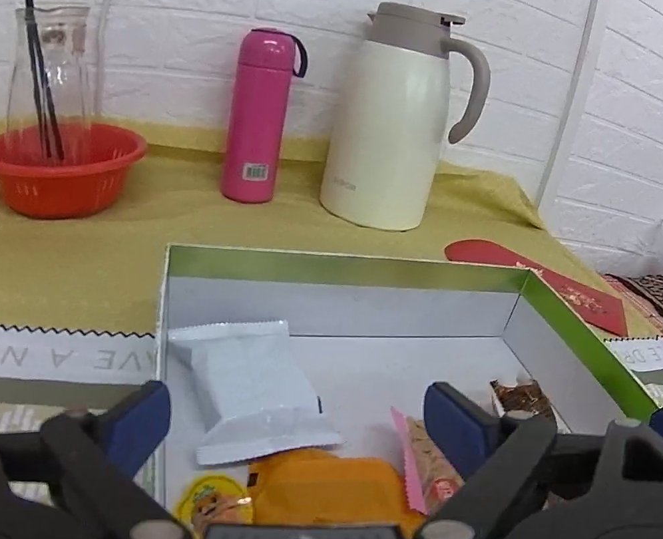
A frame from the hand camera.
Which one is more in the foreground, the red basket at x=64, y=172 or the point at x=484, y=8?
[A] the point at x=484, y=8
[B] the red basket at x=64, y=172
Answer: B
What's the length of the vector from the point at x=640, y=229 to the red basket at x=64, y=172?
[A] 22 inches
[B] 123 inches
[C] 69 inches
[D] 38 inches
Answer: D
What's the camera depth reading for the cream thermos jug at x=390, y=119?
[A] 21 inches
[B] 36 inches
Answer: A
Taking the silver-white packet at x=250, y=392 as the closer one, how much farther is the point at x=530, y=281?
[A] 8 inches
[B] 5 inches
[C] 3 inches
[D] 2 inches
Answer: B
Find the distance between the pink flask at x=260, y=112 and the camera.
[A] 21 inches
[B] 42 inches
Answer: A
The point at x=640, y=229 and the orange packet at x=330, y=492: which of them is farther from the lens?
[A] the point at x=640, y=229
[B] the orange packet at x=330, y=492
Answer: A
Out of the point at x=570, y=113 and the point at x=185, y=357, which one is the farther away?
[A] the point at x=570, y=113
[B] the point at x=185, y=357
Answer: A
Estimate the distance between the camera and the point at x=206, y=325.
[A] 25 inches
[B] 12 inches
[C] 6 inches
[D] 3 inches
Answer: B
